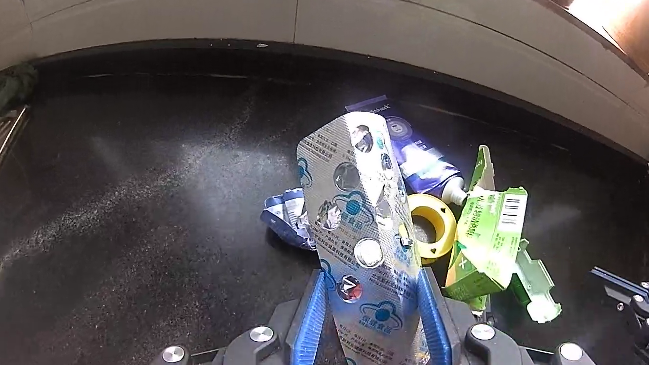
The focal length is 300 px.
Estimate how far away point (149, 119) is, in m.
0.246
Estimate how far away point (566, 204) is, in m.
0.319
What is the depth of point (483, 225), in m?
0.225
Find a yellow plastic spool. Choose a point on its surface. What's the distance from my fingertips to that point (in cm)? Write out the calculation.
Where the fingertips would meet: pixel (368, 280), depth ≈ 13.1 cm
Yellow plastic spool: pixel (425, 206), depth ≈ 24.5 cm
Ahead = object depth - fingertip depth = 24.5 - 13.1 = 11.4 cm
Right of the fingertips ≈ 4.7 cm
Down from the fingertips ≈ -3.1 cm
Straight-line distance = sqrt(ahead^2 + right^2 + down^2) = sqrt(11.4^2 + 4.7^2 + (-3.1)^2) = 12.7 cm
